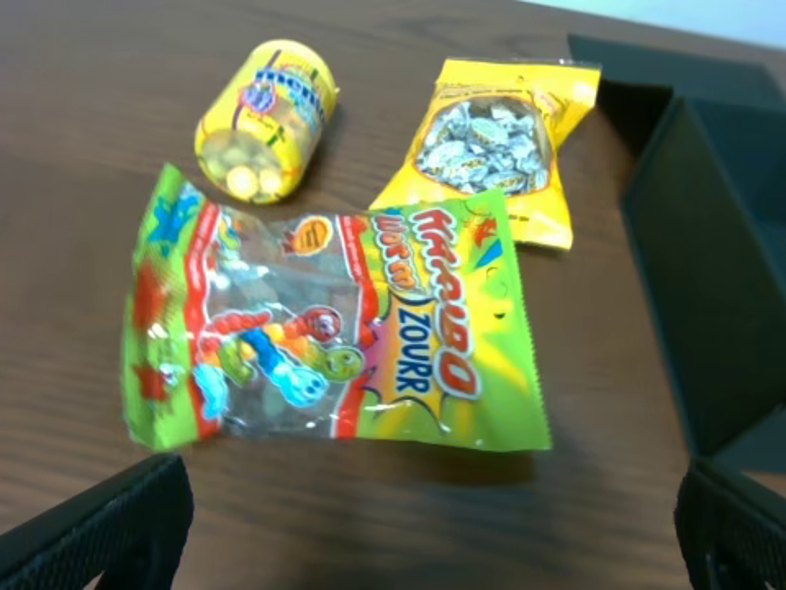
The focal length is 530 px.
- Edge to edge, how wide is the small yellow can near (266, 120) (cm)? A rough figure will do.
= 5
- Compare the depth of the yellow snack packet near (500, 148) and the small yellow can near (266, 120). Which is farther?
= yellow snack packet
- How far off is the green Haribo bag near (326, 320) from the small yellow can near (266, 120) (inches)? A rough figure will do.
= 4
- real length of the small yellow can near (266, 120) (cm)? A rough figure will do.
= 10
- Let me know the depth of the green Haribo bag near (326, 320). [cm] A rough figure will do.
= 23
